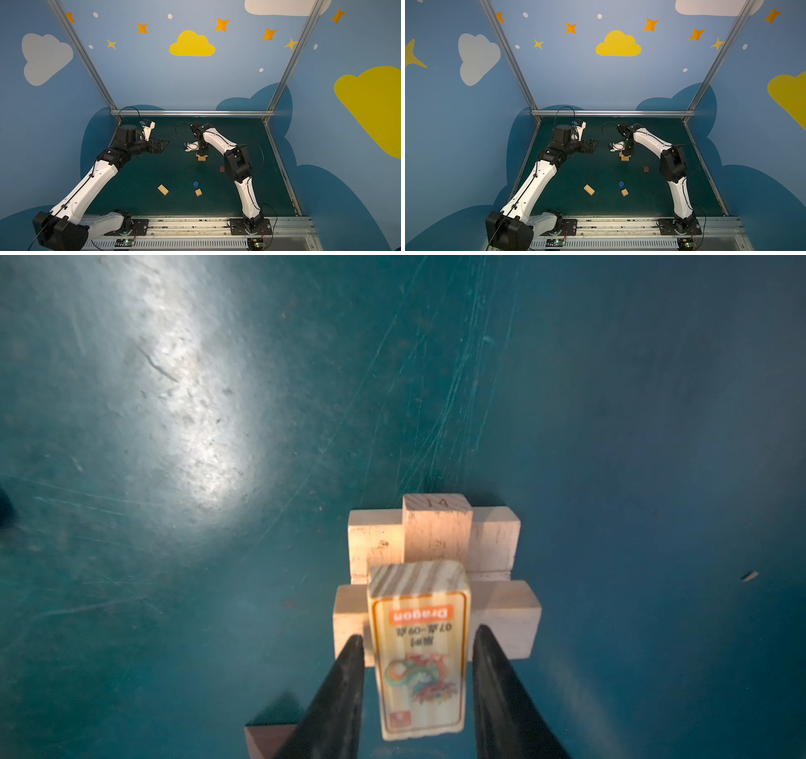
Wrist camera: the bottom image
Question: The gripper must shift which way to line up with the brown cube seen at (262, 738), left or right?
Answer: left

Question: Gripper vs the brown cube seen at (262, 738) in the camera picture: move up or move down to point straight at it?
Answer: down

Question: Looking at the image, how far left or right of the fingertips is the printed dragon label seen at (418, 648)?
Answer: right 5 mm

